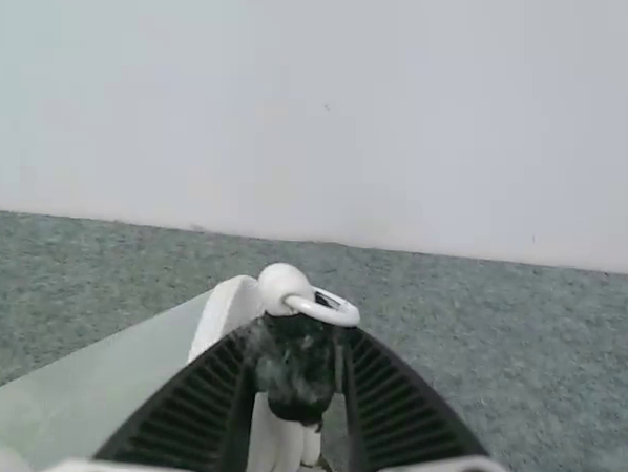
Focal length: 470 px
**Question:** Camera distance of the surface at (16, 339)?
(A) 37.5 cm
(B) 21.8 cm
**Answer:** (A)

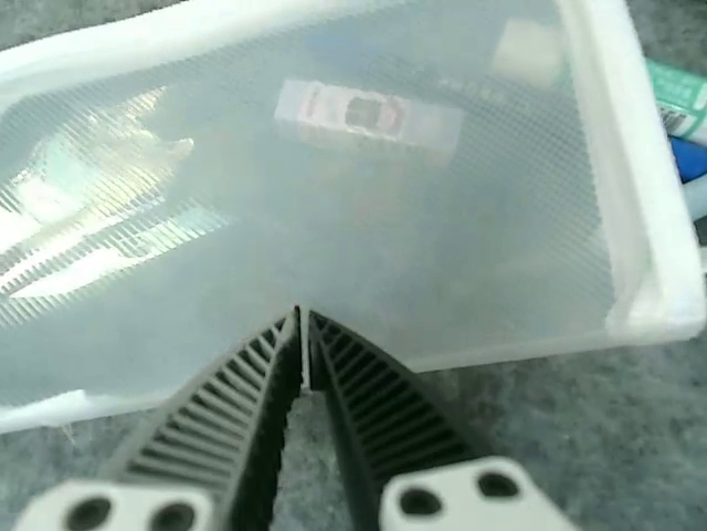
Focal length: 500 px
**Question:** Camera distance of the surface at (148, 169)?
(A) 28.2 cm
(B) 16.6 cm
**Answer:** (B)

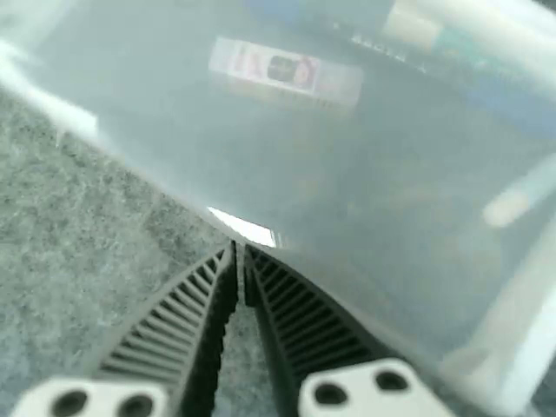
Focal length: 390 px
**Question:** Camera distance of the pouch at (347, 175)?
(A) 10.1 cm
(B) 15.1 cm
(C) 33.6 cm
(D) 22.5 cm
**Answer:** (B)

